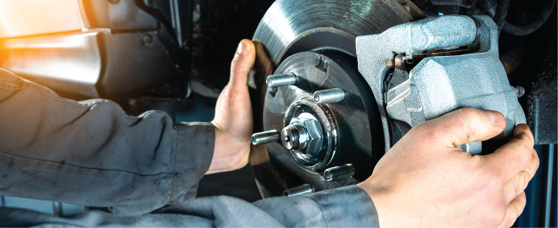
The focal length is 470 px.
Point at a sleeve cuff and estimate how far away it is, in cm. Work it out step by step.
Location: (191, 158)
Edge pixels: (180, 202), (200, 122)
Size in pixels = √((200 − 180)² + (202 − 122)²) = 82 px
Physical size ≈ 11.0 cm
Distance = focal length × physical size ÷ size in pixels = 470 × 11.0 ÷ 82 = 63.0 cm
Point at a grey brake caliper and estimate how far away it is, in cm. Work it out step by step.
Location: (437, 73)
Edge pixels: (358, 65), (509, 83)
Size in pixels = √((509 − 358)² + (83 − 65)²) = 152 px
Physical size ≈ 12.8 cm
Distance = focal length × physical size ÷ size in pixels = 470 × 12.8 ÷ 152 = 39.6 cm
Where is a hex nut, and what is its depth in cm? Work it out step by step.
Location: (312, 135)
Edge pixels: (305, 112), (314, 154)
Size in pixels = √((314 − 305)² + (154 − 112)²) = 43 px
Physical size ≈ 4.5 cm
Distance = focal length × physical size ÷ size in pixels = 470 × 4.5 ÷ 43 = 49.2 cm
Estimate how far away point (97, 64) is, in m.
0.722
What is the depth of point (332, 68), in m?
0.468
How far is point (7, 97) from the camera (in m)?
0.524
